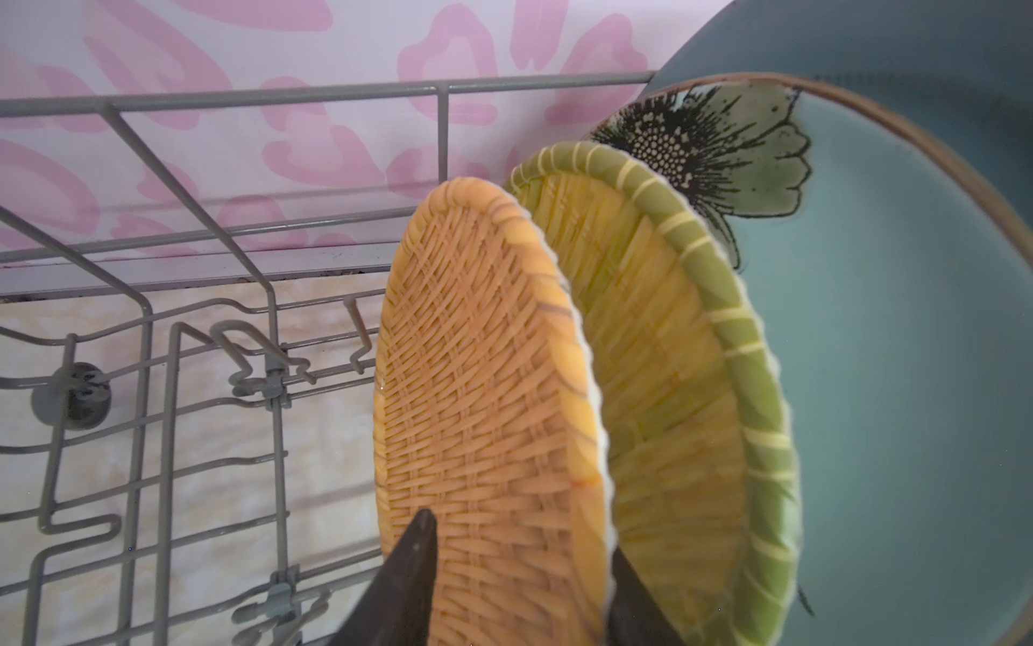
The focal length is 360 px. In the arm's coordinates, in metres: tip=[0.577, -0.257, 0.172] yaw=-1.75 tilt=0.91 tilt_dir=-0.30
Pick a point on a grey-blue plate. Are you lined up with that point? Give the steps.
Grey-blue plate: pixel (894, 39)
Going straight down, the gripper lands at: (485, 525)
Error right in the picture ≈ 0.089 m
Error up in the picture ≈ 0.103 m
Picture right, in the arm's axes = (cos(yaw), sin(yaw)) = (cos(-1.75), sin(-1.75)) = (-0.178, -0.984)
Picture up, in the arm's axes = (-sin(yaw), cos(yaw)) = (0.984, -0.178)
Move = error right × picture right + error up × picture up = 0.089 × (-0.178, -0.984) + 0.103 × (0.984, -0.178) = (0.086, -0.106) m
Target = tip + move = (0.577, -0.257) + (0.086, -0.106) = (0.663, -0.363) m
Distance to move = √(0.086² + (-0.106)²) = 0.136 m
Lined up (within 0.02 m)? 0.136 ≥ 0.02, so no
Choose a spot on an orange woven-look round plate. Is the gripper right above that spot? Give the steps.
Orange woven-look round plate: pixel (487, 391)
Going straight down, the gripper lands at: (485, 525)
Error right in the picture ≈ -0.002 m
Error up in the picture ≈ 0.039 m
Picture right, in the arm's axes = (cos(yaw), sin(yaw)) = (cos(-1.75), sin(-1.75)) = (-0.178, -0.984)
Picture up, in the arm's axes = (-sin(yaw), cos(yaw)) = (0.984, -0.178)
Move = error right × picture right + error up × picture up = -0.002 × (-0.178, -0.984) + 0.039 × (0.984, -0.178) = (0.039, -0.005) m
Target = tip + move = (0.577, -0.257) + (0.039, -0.005) = (0.616, -0.262) m
Distance to move = √(0.039² + (-0.005)²) = 0.039 m
Lined up (within 0.02 m)? 0.039 ≥ 0.02, so no
